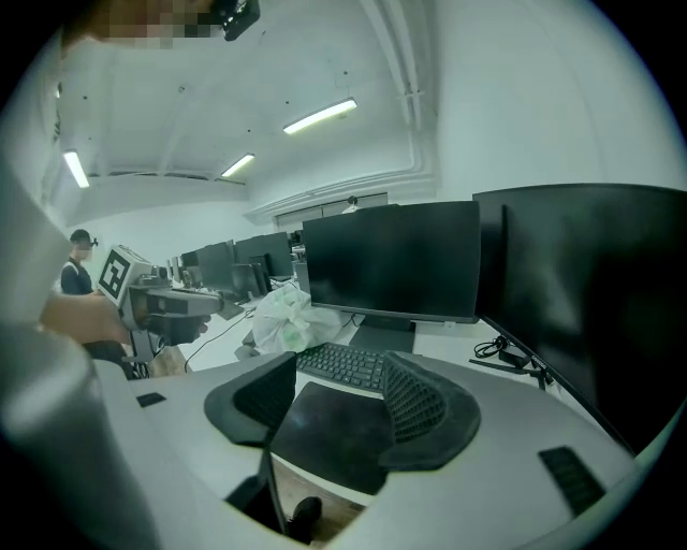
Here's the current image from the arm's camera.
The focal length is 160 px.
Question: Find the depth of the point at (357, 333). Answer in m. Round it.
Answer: 0.59 m

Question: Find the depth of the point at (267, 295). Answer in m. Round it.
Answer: 0.58 m

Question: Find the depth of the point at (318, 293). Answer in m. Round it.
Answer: 0.59 m

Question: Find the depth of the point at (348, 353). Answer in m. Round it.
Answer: 0.47 m

